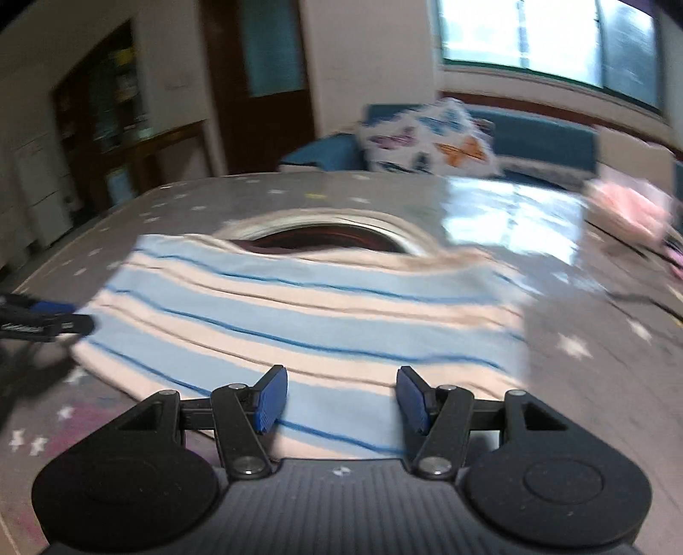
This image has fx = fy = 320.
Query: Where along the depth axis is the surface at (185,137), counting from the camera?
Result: ~6 ft
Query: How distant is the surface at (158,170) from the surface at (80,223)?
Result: ~6 ft
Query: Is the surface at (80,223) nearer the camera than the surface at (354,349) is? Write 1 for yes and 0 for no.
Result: 0
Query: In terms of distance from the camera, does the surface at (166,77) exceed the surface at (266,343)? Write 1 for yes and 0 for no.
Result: 1
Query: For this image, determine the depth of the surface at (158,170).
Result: ~8 ft
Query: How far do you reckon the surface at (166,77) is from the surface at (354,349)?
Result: ~10 ft
